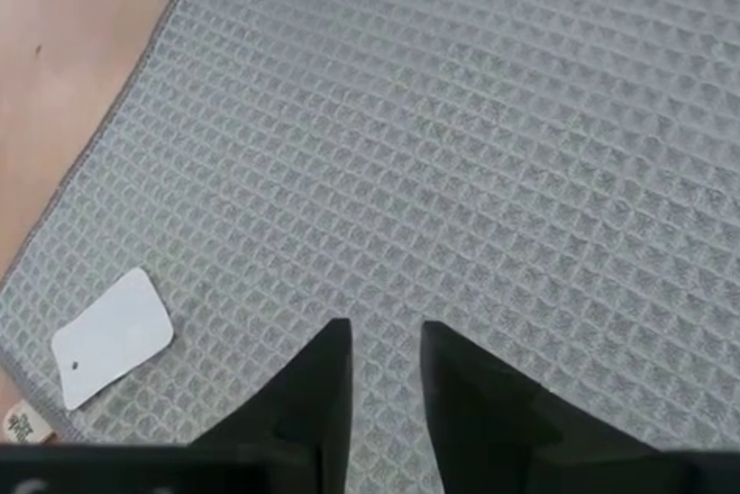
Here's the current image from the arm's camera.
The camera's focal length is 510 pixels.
the white tag lateral offset from jaws - left by 9.0 centimetres
the white tag offset from the jaw tips along pointing direction - 7.0 centimetres
